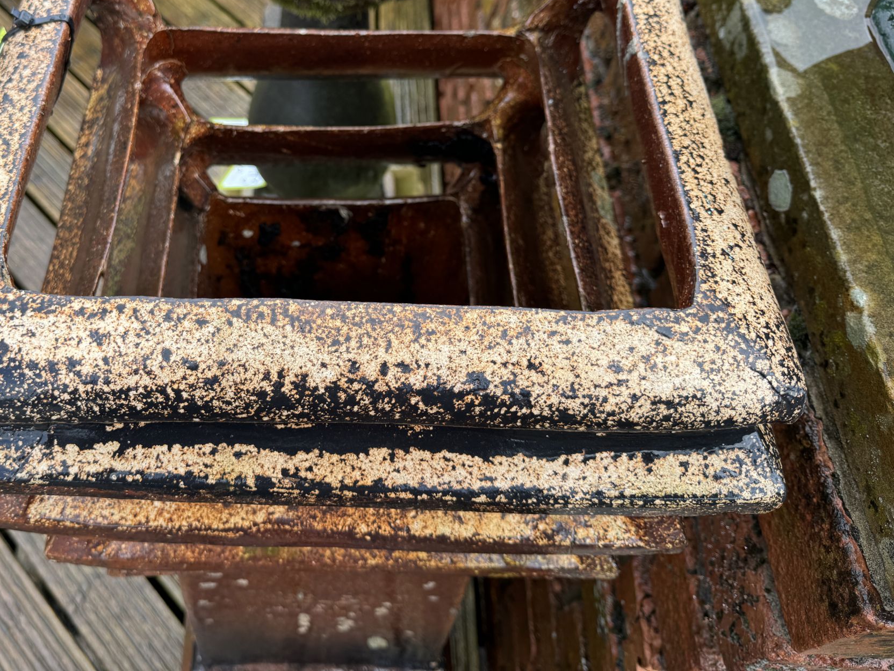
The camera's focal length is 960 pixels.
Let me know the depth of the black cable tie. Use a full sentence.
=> In camera coordinates, the black cable tie has a depth of 47.8 cm.
